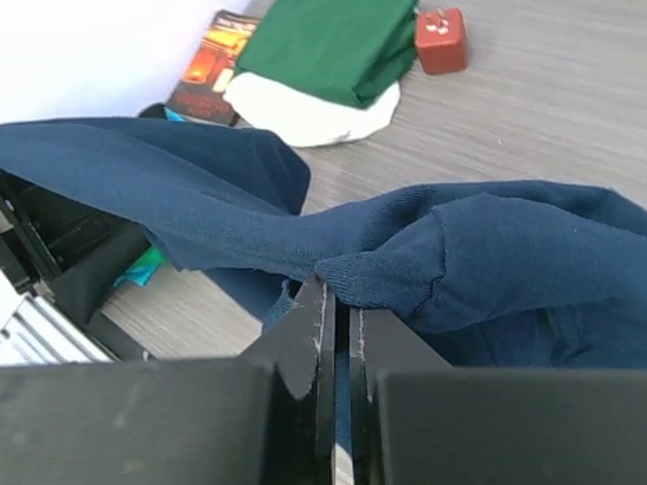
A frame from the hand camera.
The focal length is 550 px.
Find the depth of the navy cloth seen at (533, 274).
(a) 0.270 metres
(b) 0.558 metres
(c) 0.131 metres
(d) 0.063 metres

(c)

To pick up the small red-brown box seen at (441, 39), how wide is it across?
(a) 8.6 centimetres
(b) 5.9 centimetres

(b)

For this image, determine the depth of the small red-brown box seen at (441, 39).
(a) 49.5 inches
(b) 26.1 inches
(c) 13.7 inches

(b)

